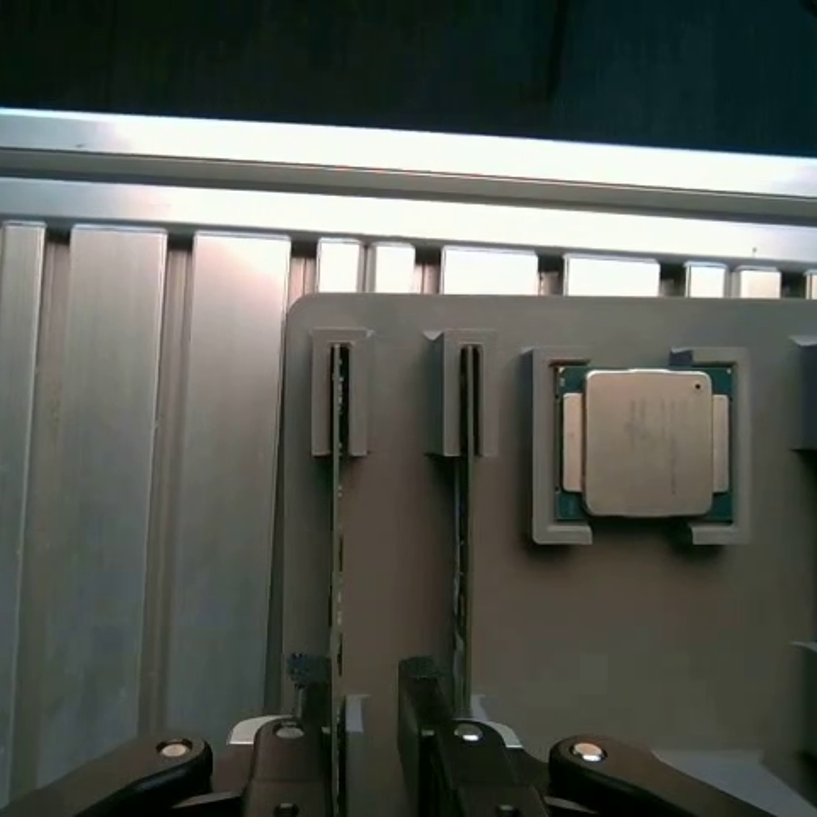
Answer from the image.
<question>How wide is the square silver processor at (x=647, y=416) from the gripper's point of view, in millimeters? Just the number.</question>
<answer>38</answer>
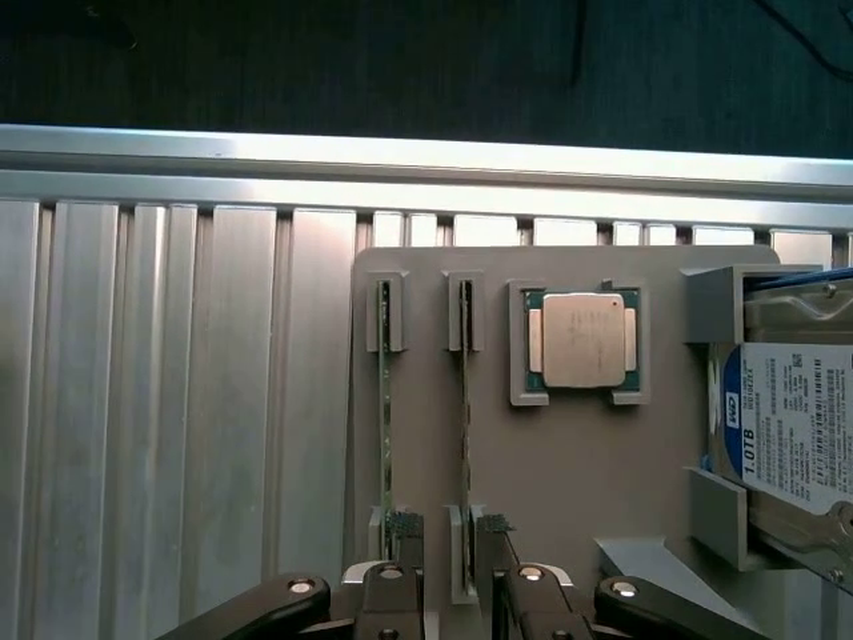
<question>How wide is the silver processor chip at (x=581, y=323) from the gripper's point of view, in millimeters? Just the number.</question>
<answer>37</answer>
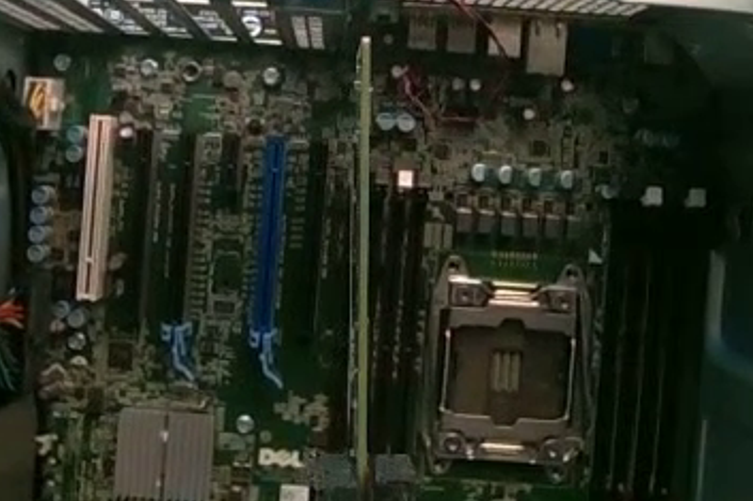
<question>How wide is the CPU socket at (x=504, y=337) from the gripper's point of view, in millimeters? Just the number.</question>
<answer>69</answer>
